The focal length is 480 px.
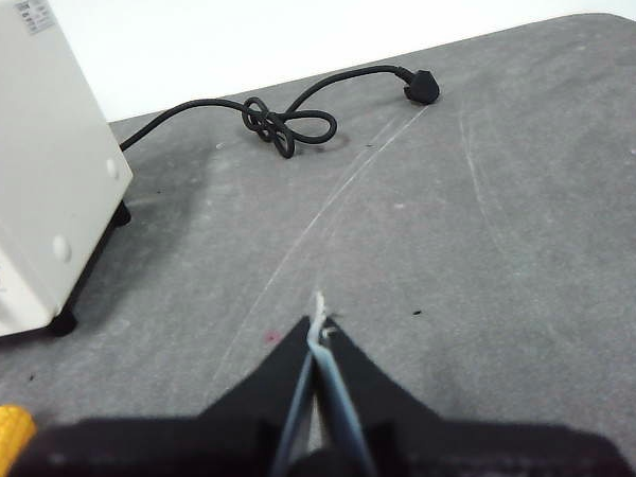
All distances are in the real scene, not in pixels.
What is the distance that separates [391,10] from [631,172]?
1.410ft

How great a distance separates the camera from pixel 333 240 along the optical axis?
14.03 inches

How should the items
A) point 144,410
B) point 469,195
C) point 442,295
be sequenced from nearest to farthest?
point 144,410 < point 442,295 < point 469,195

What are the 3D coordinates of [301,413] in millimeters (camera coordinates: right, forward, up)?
(-3, 99, -36)

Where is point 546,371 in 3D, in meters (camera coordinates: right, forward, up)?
(0.110, 0.232, -0.064)

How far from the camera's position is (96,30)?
65.8 centimetres

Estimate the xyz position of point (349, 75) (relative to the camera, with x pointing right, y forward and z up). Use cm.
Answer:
(3.8, 57.5, 19.6)

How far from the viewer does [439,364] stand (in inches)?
9.77

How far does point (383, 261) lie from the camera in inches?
12.77

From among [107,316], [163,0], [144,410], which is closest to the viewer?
[144,410]

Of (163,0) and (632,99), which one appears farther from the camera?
(163,0)

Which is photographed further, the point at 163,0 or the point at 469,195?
the point at 163,0

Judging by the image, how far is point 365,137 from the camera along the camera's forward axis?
493 mm

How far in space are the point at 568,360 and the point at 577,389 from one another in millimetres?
16

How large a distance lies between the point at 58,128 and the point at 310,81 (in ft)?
1.34

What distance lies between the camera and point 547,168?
1.217 ft

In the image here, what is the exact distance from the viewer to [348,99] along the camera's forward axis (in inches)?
23.22

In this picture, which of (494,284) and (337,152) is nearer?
(494,284)

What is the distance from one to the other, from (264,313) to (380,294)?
0.07 meters

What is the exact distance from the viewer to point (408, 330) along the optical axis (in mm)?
270

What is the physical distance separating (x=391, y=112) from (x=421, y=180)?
15.9 cm

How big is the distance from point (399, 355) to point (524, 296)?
81mm

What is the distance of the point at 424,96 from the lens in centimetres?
52.3
